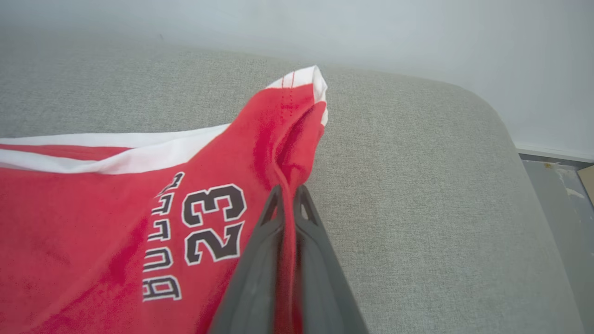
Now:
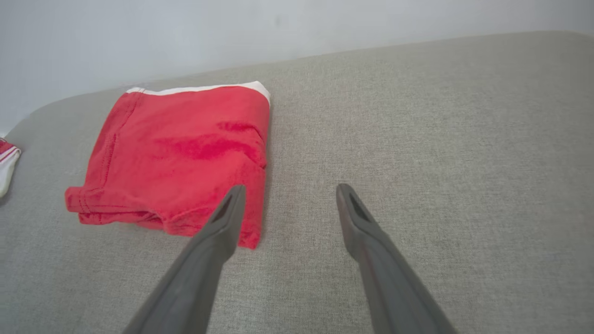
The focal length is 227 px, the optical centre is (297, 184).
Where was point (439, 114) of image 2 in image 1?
[335, 193]
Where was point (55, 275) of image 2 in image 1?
out of view
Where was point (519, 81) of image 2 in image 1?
[427, 152]
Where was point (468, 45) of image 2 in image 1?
[387, 85]
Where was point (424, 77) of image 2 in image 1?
[330, 128]
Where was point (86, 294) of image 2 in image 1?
out of view
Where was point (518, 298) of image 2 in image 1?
out of view
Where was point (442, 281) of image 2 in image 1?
out of view
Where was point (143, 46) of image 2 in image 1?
out of view
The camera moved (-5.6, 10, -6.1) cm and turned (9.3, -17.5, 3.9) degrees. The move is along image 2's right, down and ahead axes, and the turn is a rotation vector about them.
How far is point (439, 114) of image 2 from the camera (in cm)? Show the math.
Same point in image 1: (335, 193)
Lens distortion: small
Without the rotation = (335, 193) rotated by (-9.3, 17.5, -3.9) degrees = (416, 228)
Disparity in y = 228 - 114 = 114 px
Pixels from centre = 228 - 184 = 44 px
Depth = (focal length * move down - pixels from centre * move ahead) / disparity = (227 * 10 - 44 * (-6.1)) / 114 = (2270 - (-268.4)) / 114 = 2538.4 / 114 = 22.3 cm
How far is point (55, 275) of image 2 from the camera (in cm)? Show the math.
Same point in image 1: out of view, so can't triangulate
Depth by eye: about 21.0 cm
